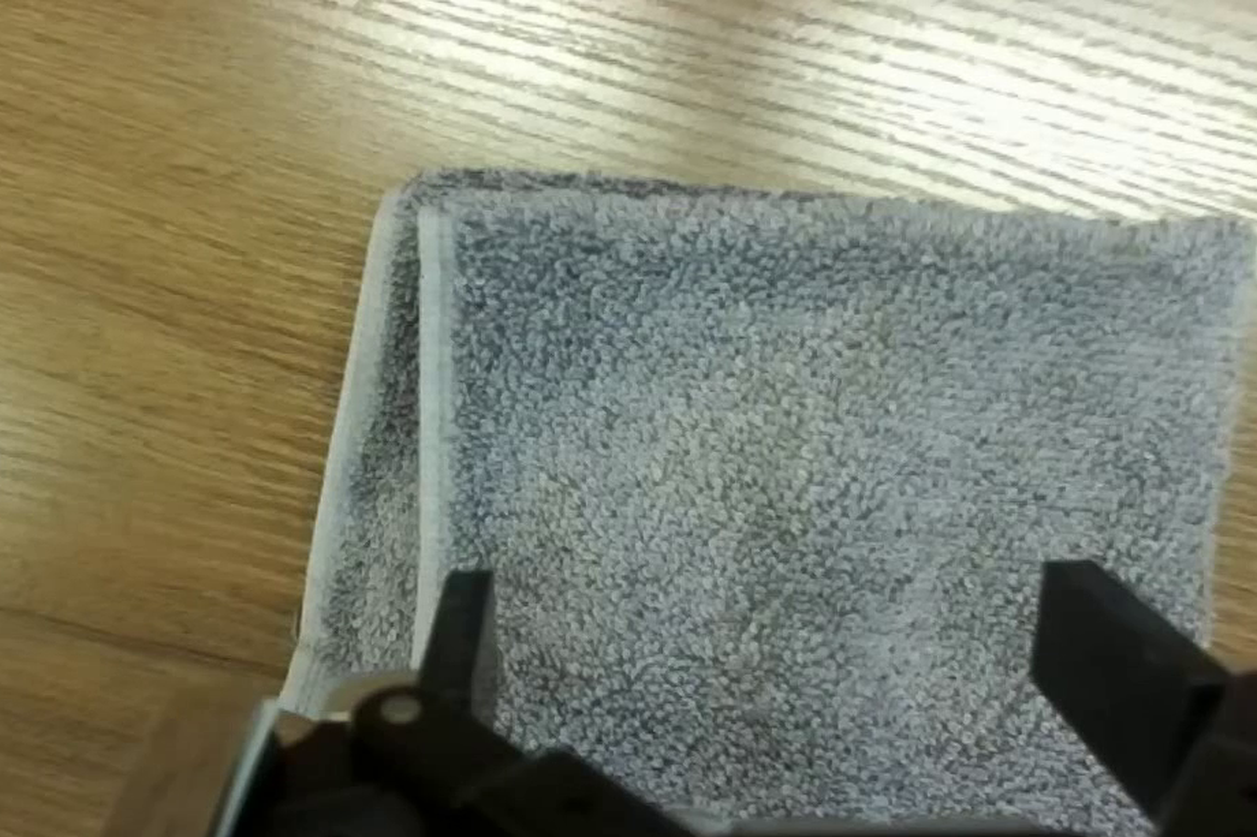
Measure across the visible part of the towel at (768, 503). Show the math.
Physical size ≈ 17.9 cm
Edge pixels: (417, 479), (1211, 534)
Size in pixels = sqrt((1211 - 417)^2 + (534 - 479)^2) = 796 px
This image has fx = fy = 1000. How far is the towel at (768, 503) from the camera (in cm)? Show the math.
Depth = focal length * physical size / size in pixels = 1000 * 17.9 / 796 = 22.5 cm
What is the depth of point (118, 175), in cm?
23.4
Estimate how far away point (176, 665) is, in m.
0.244
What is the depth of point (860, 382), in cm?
22.4
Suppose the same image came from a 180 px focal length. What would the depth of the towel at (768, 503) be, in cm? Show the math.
Depth = focal length * physical size / size in pixels = 180 * 17.9 / 796 = 4.0 cm
